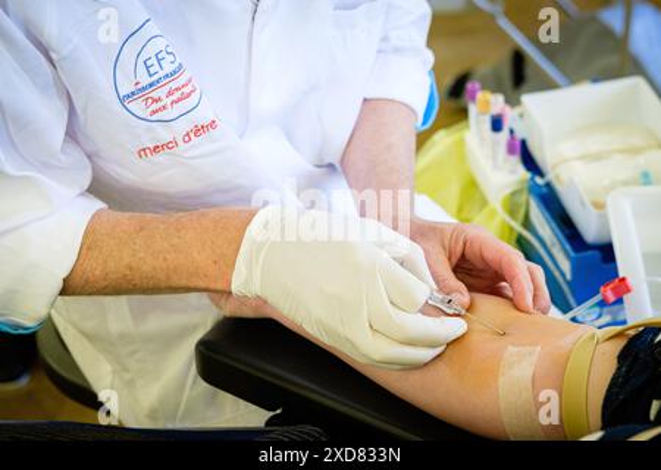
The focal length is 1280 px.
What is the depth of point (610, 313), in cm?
118.1
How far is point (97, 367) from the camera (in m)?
1.152
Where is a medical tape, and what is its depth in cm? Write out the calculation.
Position in the image: (519, 394)
Edges: (516, 347), (522, 438)
Size in pixels = √((522 - 516)² + (438 - 347)²) = 91 px
True size ≈ 6.5 cm
Distance from the camera = focal length × true size / size in pixels = 1280 × 6.5 / 91 = 91.4 cm
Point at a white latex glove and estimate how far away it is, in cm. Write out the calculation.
Position in the image: (344, 285)
Edges: (247, 232), (453, 338)
Size in pixels = √((453 - 247)² + (338 - 232)²) = 232 px
True size ≈ 16.6 cm
Distance from the camera = focal length × true size / size in pixels = 1280 × 16.6 / 232 = 91.6 cm
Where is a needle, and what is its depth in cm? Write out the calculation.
Position in the image: (457, 310)
Edges: (429, 295), (504, 334)
Size in pixels = √((504 - 429)² + (334 - 295)²) = 85 px
True size ≈ 6.3 cm
Distance from the camera = focal length × true size / size in pixels = 1280 × 6.3 / 85 = 94.9 cm
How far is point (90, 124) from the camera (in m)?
0.999
